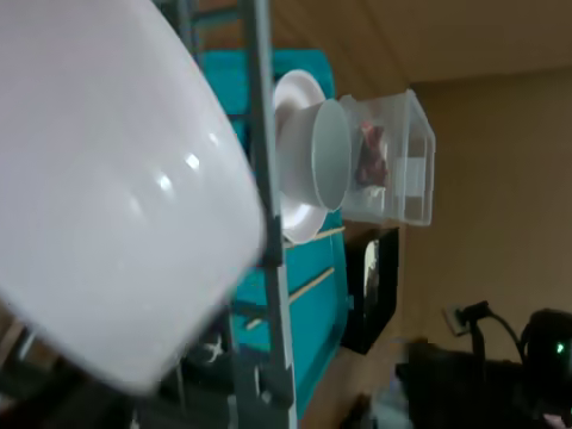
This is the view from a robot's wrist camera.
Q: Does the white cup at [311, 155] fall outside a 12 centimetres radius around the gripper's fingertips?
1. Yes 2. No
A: 1
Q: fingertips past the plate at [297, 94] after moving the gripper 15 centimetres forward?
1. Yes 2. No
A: 2
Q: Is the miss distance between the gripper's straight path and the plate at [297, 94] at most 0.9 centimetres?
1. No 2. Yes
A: 1
